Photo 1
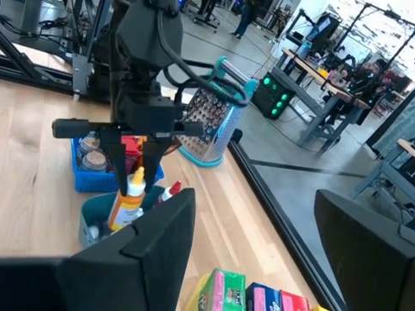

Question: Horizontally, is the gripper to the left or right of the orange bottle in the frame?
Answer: Right

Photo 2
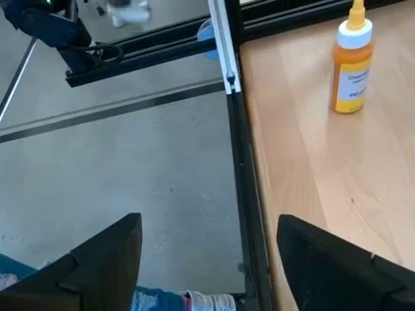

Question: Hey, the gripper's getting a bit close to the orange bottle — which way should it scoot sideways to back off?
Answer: Left

